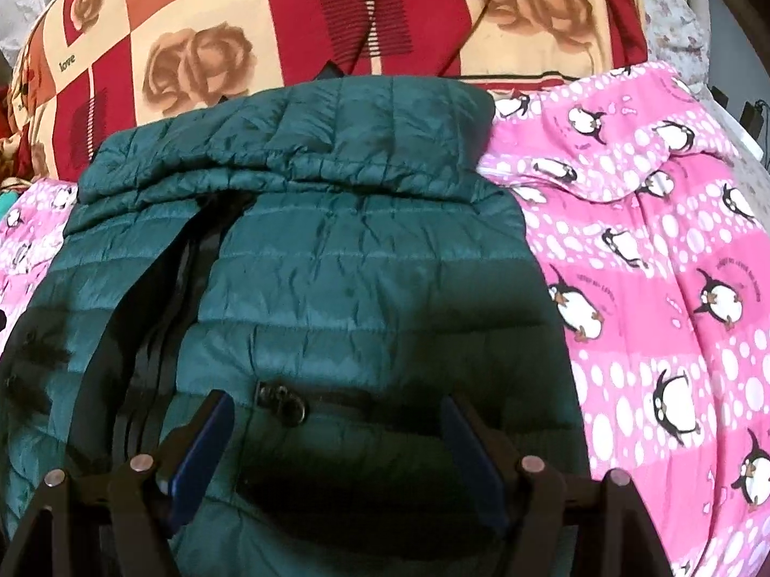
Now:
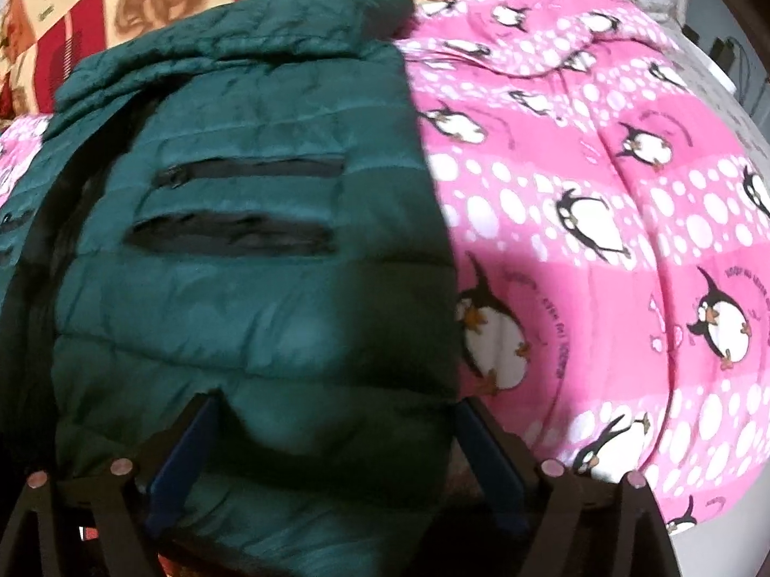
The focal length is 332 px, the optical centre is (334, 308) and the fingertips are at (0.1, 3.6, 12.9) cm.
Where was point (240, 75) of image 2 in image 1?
[327, 214]
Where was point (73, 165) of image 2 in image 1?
[118, 322]
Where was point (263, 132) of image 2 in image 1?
[397, 347]
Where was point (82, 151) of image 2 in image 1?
[127, 302]
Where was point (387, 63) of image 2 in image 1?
[507, 225]
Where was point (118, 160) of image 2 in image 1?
[186, 337]
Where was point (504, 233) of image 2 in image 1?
[617, 450]
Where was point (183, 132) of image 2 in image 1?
[278, 317]
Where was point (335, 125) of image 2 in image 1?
[488, 346]
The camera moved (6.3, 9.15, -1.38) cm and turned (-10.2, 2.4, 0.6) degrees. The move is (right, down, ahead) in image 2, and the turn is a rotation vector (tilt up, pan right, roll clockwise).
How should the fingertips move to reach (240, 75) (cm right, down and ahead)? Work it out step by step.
Match in image 1: (327, 214)
Lens distortion: too large to triangulate
Depth ≈ 21.3 cm
Right of the camera ≈ -7.7 cm
Down from the camera ≈ -18.9 cm
Offset = (right, down, depth) − fingertips = (-7.7, -18.9, 21.3) − (0.1, 3.6, 12.9) = (-7.8, -22.5, 8.4) cm
Would the fingertips close on that exact spot? no
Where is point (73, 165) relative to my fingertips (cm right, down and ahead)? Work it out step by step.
Match in image 1: (118, 322)
Lens distortion: too large to triangulate
Depth ≈ 18.0 cm
Right of the camera ≈ -20.4 cm
Down from the camera ≈ -11.2 cm
Offset = (right, down, depth) − fingertips = (-20.4, -11.2, 18.0) − (0.1, 3.6, 12.9) = (-20.5, -14.8, 5.1) cm
Would the fingertips close on that exact spot? no
